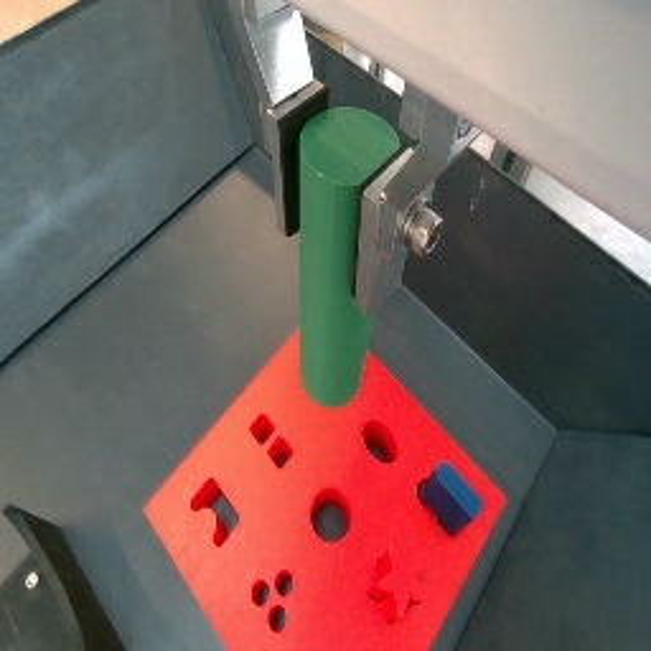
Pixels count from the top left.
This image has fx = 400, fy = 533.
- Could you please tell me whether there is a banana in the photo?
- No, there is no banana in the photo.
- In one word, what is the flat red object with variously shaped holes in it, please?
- Board
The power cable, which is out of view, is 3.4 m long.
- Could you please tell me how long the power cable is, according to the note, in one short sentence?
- The power cable is 3.4 m long.
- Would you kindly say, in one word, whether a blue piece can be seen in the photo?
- Yes
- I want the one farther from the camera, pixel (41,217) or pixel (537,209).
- Between pixel (41,217) and pixel (537,209), the more distant from the lens is pixel (41,217).
